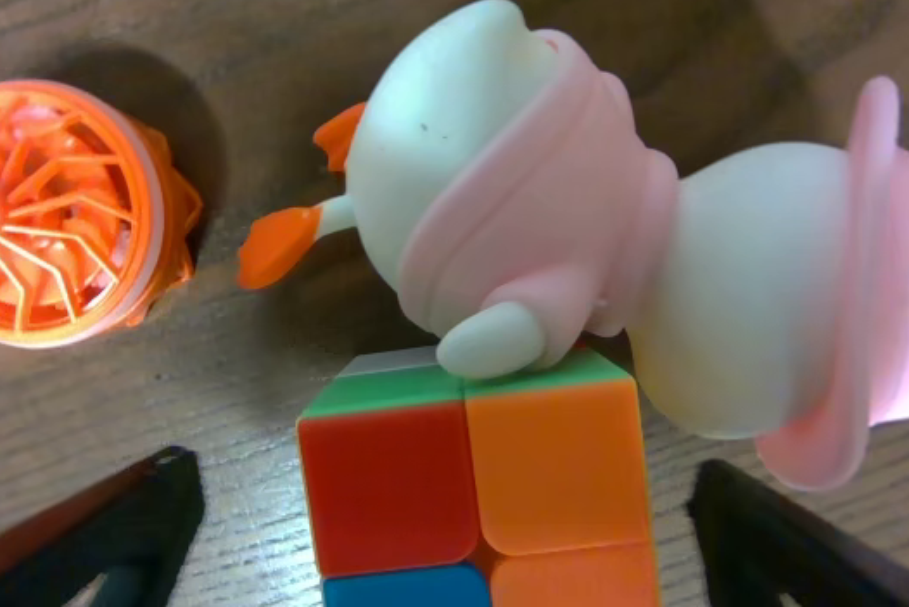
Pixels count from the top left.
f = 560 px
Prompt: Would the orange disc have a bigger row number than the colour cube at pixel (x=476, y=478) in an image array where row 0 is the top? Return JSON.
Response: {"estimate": "no"}

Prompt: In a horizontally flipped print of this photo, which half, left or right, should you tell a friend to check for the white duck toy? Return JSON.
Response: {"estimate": "left"}

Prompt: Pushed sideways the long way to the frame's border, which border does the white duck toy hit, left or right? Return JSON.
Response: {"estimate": "left"}

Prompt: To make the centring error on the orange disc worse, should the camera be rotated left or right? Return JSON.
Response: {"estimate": "right"}

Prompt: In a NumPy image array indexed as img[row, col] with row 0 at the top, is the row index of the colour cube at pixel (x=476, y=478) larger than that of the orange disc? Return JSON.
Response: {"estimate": "yes"}

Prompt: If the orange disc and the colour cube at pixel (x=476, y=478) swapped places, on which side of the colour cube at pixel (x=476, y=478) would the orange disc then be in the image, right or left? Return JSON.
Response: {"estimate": "right"}

